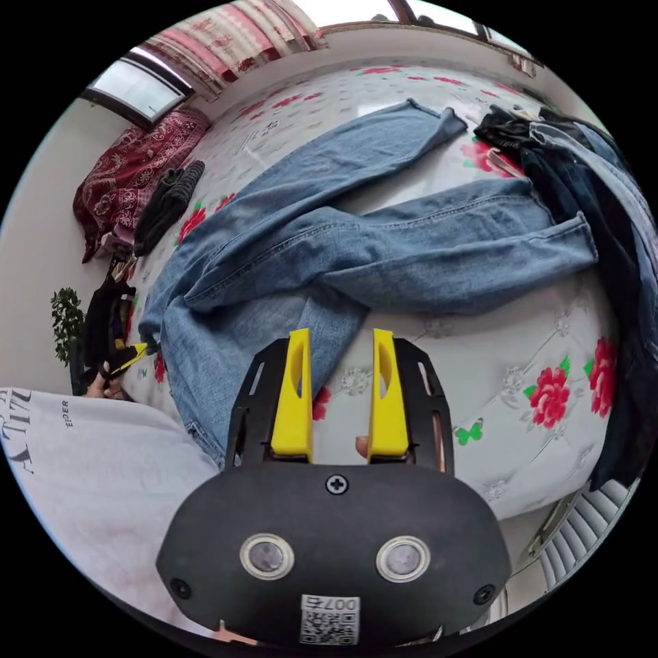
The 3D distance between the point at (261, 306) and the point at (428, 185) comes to 31.2 cm.
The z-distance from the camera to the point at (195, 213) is 44.6 cm.
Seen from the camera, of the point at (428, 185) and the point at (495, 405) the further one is the point at (428, 185).
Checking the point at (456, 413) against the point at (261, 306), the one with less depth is the point at (456, 413).
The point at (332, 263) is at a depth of 20.7 cm.
